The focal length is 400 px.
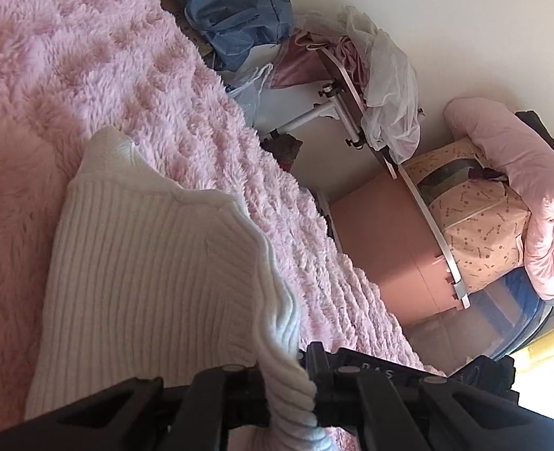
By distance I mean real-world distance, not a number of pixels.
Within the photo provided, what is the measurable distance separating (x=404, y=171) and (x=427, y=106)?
14.60 inches

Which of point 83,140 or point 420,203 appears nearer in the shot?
point 83,140

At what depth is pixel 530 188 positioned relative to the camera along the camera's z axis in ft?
3.746

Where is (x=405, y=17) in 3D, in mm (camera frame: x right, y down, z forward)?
(489, -827, 1357)

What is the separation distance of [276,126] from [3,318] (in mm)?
1400

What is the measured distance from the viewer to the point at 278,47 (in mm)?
1364

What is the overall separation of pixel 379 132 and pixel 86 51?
42.01 inches

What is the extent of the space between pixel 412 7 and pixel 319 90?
537mm

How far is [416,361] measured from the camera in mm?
1091

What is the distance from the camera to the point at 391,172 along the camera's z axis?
4.729ft

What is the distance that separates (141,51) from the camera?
424 millimetres

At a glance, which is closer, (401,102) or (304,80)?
(401,102)

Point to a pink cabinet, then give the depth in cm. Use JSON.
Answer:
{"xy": [394, 253], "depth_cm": 138.3}

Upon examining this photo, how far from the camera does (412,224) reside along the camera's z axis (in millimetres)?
1387

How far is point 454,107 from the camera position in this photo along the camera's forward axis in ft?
5.117

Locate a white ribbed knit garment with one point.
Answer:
(150, 276)

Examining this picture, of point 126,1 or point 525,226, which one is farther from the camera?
point 525,226

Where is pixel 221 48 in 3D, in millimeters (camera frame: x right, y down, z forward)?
(-185, -575, 1197)

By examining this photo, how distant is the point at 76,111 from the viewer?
25.9 centimetres
